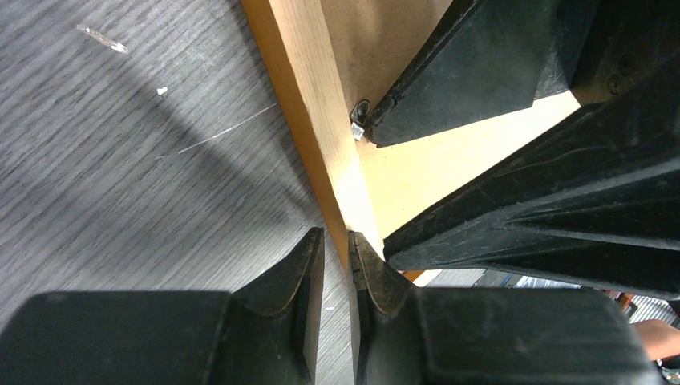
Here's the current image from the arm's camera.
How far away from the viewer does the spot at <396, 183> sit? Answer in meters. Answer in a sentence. From the viewpoint of this photo, the spot at <396, 183> is 0.170 m away.
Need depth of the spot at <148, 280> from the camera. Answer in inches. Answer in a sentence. From the lens, the spot at <148, 280> is about 4.9 in away.
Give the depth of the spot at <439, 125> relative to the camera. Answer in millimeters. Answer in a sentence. The spot at <439, 125> appears at a camera distance of 136 mm.
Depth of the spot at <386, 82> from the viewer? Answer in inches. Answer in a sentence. The spot at <386, 82> has a depth from the camera of 5.3 in.
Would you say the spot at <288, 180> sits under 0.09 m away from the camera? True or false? false
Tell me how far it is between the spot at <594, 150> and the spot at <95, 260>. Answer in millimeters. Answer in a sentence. Measured in 3D, the distance from the spot at <594, 150> to the spot at <95, 260> is 135 mm.
